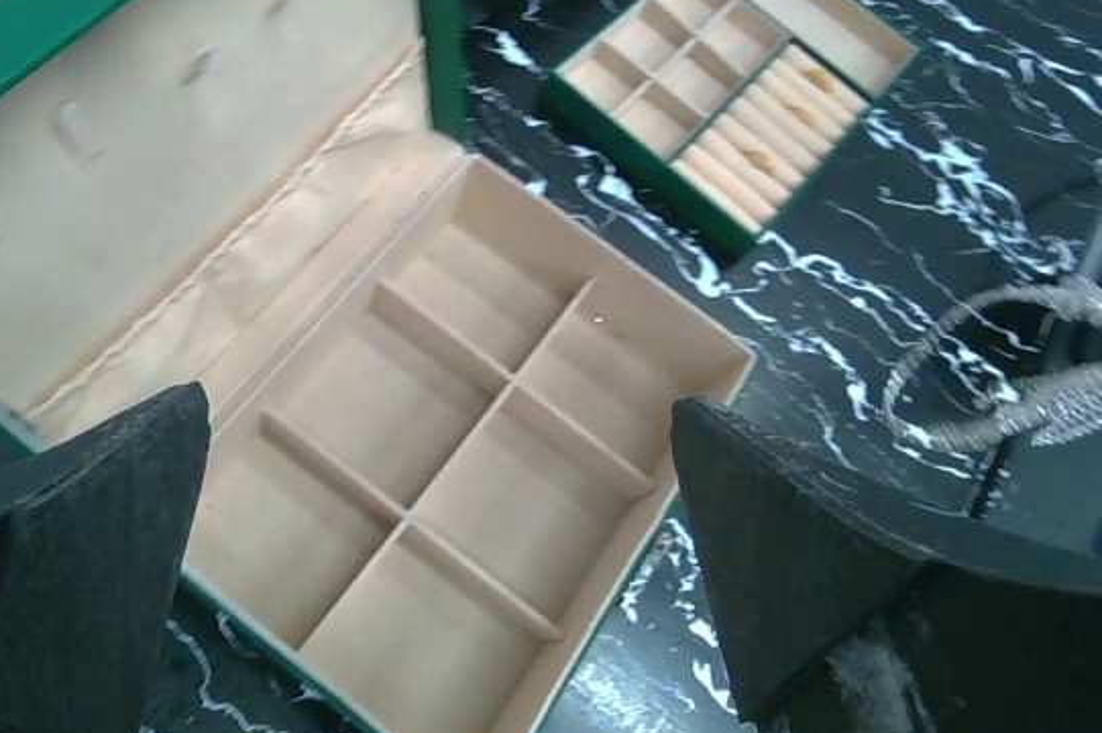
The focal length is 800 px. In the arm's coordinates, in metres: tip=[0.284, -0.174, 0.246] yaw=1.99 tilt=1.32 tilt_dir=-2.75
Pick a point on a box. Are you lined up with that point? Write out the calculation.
Box: pixel (724, 90)
Spot straight below the gripper: (374, 577)
Gap right in the picture ≈ 0.203 m
Gap up in the picture ≈ 0.299 m
Picture right, in the arm's axes = (cos(yaw), sin(yaw)) = (cos(1.99), sin(1.99)) = (-0.407, 0.913)
Picture up, in the arm's axes = (-sin(yaw), cos(yaw)) = (-0.913, -0.407)
Move = gap right × picture right + gap up × picture up = 0.203 × (-0.407, 0.913) + 0.299 × (-0.913, -0.407) = (-0.356, 0.064) m
Target = tip + move = (0.284, -0.174) + (-0.356, 0.064) = (-0.072, -0.110) m
Distance to move = √((-0.356)² + 0.064²) = 0.362 m
Lined up (within 0.02 m)? 0.362 ≥ 0.02, so no
